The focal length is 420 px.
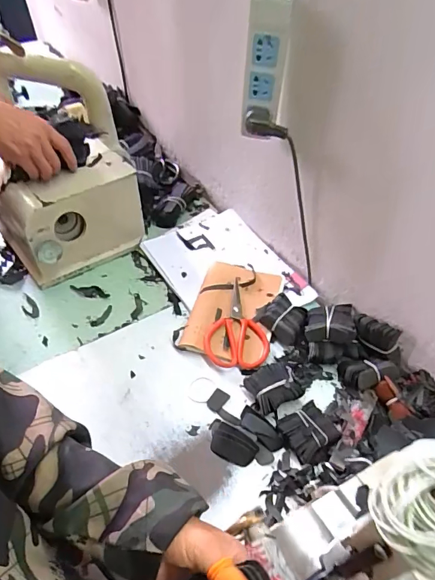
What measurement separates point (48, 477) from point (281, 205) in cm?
61.5

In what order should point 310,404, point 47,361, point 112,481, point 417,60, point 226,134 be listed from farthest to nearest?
point 226,134 → point 47,361 → point 310,404 → point 417,60 → point 112,481

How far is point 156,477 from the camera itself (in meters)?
0.322

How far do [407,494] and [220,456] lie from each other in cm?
38.7

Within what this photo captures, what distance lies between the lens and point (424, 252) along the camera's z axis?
60.5 cm

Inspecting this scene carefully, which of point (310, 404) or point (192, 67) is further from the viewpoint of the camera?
point (192, 67)

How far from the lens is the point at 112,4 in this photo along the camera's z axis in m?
1.021

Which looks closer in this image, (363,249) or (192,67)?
(363,249)

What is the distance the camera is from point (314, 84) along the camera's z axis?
2.067 ft

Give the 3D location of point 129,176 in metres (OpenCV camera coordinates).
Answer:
(-0.155, -0.176, 0.806)

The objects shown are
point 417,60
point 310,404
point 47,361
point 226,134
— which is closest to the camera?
point 417,60

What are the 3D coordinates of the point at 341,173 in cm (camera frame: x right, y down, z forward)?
(17.2, -14.5, 65.6)

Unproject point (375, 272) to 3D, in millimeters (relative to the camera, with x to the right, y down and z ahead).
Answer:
(243, -12, 684)

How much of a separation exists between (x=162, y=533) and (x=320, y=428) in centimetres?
34.5

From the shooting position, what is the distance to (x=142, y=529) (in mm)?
281

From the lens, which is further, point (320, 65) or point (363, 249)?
point (363, 249)

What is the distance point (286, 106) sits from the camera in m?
0.672

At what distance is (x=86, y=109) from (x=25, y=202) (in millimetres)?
257

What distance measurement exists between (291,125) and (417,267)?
0.887 ft

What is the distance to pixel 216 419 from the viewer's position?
1.980 feet

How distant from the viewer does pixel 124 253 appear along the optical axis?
0.862 metres

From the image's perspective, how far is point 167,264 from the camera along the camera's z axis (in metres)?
0.829

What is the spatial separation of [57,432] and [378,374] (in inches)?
18.83
